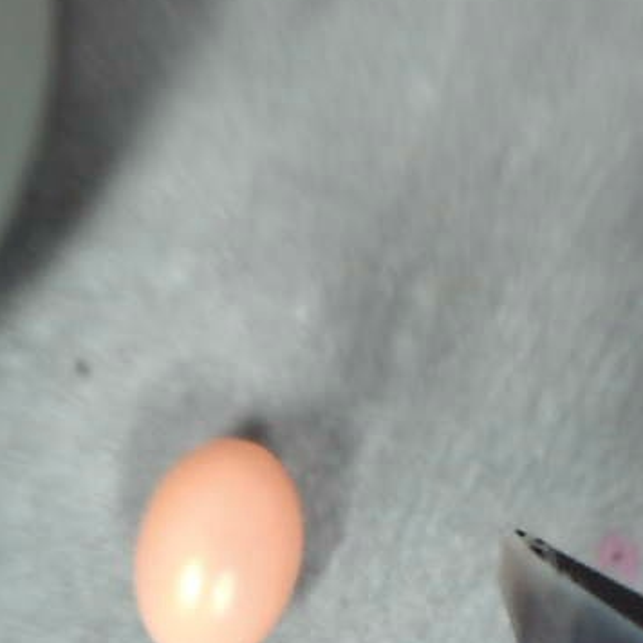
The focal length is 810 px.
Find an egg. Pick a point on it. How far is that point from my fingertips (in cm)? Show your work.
Where the fingertips would meet: at (237, 546), depth ≈ 13.4 cm
Egg: at (221, 528), depth ≈ 20.0 cm
Forward = object depth − fingertip depth = 20.0 − 13.4 = 6.6 cm
Right of the fingertips ≈ -0.4 cm
Down from the fingertips ≈ 0.8 cm
Distance = √(forward² + right² + down²) = √(6.6² + (-0.4)² + 0.8²) = 6.7 cm
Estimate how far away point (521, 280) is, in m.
0.227
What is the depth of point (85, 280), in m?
0.252
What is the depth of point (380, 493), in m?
0.228
